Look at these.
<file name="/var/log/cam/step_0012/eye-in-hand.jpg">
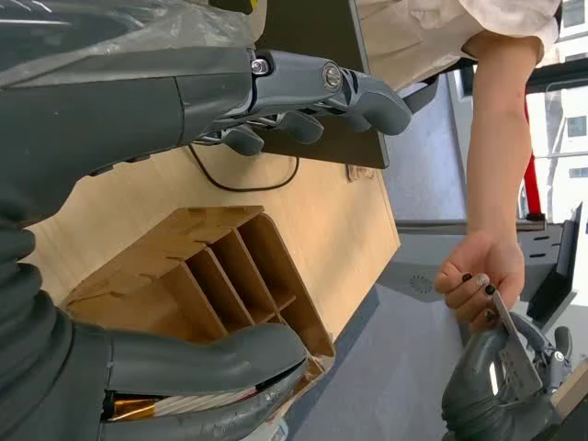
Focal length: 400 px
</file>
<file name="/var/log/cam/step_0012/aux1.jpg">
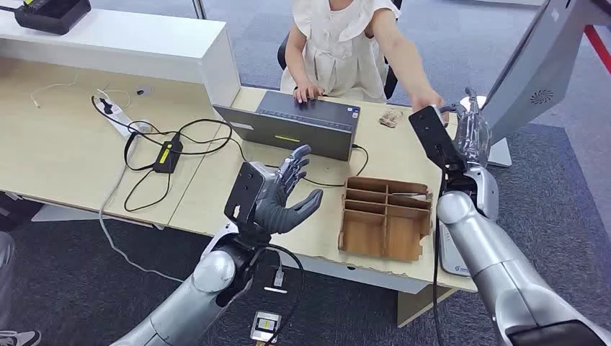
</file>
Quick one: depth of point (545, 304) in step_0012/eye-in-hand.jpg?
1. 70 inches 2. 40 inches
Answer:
2
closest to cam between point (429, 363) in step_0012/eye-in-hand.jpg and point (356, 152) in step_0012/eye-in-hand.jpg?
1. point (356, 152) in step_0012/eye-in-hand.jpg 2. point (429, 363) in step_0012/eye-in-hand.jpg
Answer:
1
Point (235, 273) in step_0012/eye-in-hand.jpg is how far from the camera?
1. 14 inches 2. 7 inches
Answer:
1
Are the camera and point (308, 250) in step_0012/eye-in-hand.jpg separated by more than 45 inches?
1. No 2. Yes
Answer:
1
